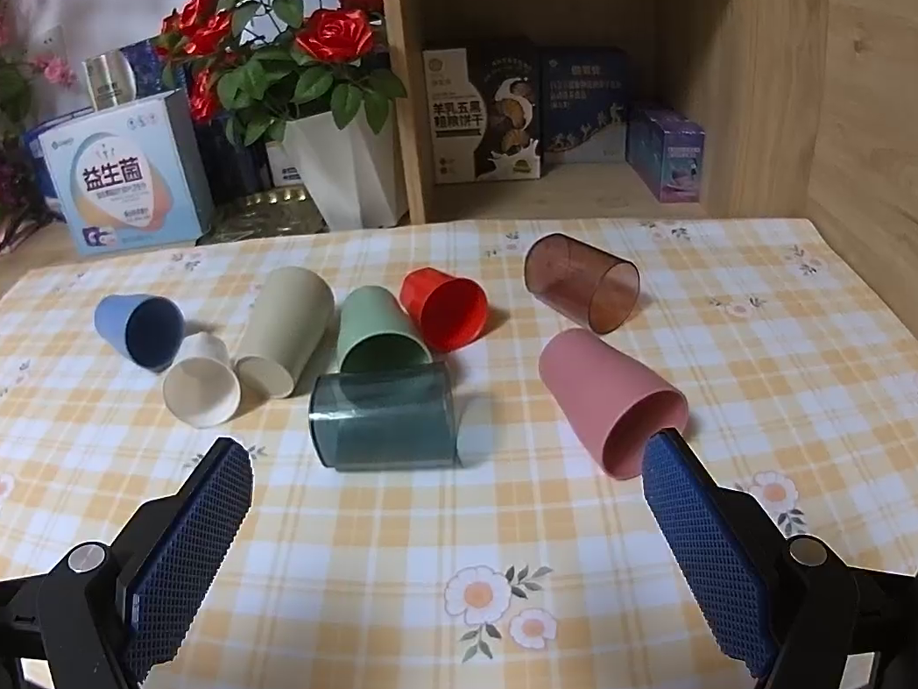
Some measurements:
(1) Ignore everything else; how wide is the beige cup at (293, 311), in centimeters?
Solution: Around 6.3 centimeters, I'd say.
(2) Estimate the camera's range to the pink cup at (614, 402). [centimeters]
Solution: Estimated at 31.8 centimeters.
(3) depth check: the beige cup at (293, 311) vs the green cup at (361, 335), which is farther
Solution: The more distant is the beige cup.
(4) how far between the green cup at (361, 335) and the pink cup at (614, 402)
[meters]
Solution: roughly 0.183 meters
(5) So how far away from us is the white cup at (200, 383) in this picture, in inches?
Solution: Maybe 16.0 inches.
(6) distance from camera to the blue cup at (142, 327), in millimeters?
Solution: Its depth is about 469 millimeters.
